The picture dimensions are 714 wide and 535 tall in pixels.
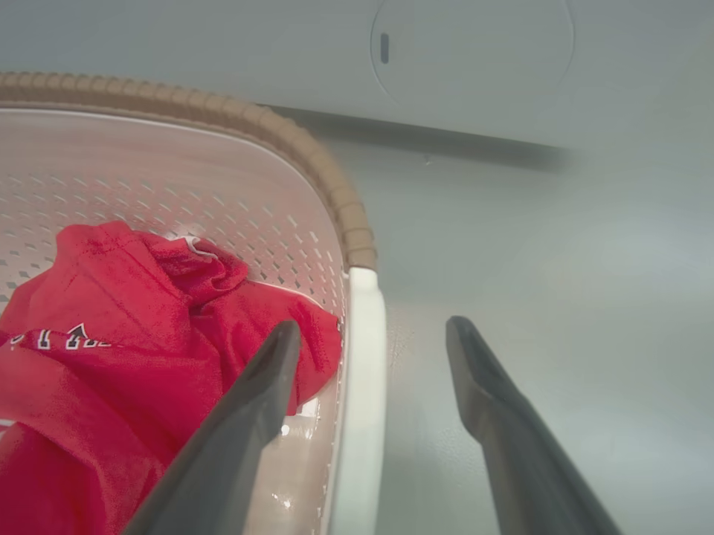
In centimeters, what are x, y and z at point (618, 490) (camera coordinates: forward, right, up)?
(18.7, 14.5, -12.4)

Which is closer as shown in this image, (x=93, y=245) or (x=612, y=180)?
(x=93, y=245)

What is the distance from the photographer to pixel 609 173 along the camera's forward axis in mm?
258

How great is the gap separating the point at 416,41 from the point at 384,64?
2.4cm

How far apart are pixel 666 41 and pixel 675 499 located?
25.1cm

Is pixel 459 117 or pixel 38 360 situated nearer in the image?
pixel 38 360

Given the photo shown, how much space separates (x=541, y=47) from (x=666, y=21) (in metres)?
0.06

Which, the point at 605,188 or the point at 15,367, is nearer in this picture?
the point at 15,367

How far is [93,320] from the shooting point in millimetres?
168

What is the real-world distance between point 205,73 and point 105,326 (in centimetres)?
17.5

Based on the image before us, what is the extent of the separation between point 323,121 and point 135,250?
0.577 feet

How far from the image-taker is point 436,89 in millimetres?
246

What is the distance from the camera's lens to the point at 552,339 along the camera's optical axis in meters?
0.22

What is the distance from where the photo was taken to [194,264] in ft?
0.64

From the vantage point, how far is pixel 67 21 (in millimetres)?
221

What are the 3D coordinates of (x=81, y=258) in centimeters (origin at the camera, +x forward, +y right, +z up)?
(16.9, -12.6, 0.4)

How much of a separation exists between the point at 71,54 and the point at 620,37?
1.078 feet

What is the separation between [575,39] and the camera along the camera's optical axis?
0.667 ft

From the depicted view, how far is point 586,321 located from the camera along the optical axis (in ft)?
0.73

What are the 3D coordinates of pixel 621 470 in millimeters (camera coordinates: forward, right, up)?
(191, 149, -114)

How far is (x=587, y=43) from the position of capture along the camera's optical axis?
0.20 metres
